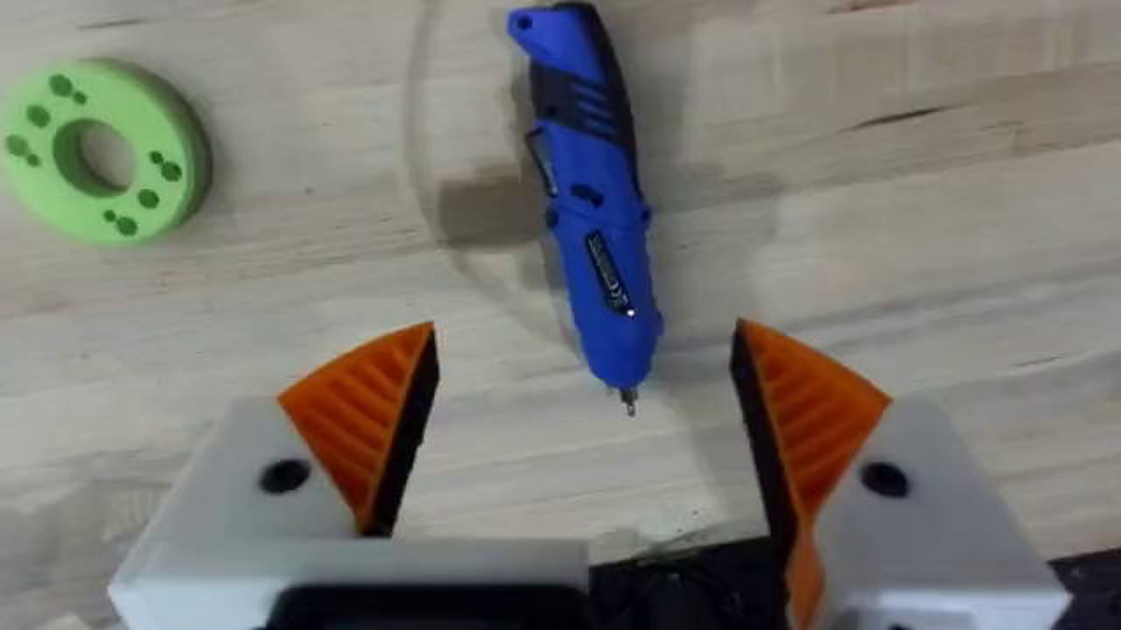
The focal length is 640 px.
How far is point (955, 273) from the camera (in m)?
0.39
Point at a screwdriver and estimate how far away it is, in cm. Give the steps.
Location: (587, 209)
Edges: (547, 216), (643, 198)
Size in the image = sqrt((643 - 547)^2 + (216 - 198)^2) = 98 px
Physical size ≈ 5.0 cm
Distance from the camera = focal length * physical size / size in the image = 640 * 5.0 / 98 = 32.7 cm
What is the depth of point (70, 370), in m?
0.37
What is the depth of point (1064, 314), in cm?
40.7
